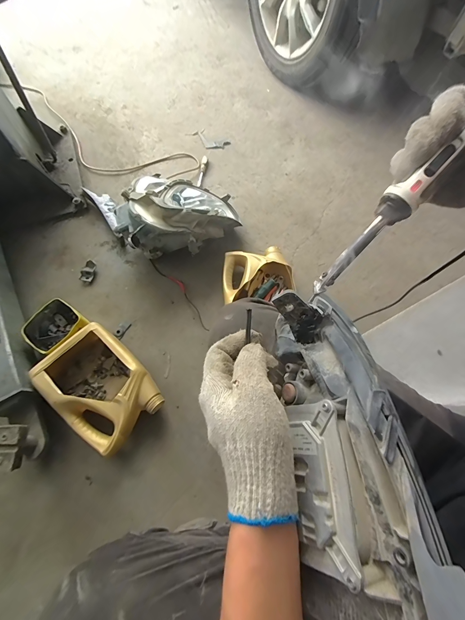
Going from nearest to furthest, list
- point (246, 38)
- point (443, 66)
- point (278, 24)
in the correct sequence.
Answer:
point (443, 66) < point (278, 24) < point (246, 38)

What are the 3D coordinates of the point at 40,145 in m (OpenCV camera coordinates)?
(-0.717, -0.616, 1.028)

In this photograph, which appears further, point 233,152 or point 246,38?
point 246,38

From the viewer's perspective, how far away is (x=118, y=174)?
109.4 centimetres

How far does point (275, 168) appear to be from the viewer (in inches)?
43.60

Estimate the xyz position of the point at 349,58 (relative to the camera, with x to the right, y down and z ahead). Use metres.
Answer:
(0.437, -0.939, 1.026)

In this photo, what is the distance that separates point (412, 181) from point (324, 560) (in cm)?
30.0

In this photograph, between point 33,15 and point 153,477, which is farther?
point 33,15

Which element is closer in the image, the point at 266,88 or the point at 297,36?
the point at 297,36

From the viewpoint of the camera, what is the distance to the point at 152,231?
0.772m

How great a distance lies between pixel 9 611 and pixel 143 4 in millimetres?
2772

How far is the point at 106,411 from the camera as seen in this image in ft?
2.126

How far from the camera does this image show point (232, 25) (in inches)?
58.53

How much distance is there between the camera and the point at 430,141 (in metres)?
0.221

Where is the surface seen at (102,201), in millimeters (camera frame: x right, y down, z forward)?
(-458, -382, 967)

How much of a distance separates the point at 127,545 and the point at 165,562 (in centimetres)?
4.9

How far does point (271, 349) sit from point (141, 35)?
2.110 m

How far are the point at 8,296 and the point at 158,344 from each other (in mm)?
460

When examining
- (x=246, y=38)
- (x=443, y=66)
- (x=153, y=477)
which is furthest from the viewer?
(x=246, y=38)

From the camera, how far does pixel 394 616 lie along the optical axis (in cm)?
17.3

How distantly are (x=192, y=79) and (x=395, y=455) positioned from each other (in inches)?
66.33

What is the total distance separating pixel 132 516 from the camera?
0.598m

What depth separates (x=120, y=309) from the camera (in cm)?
84.7
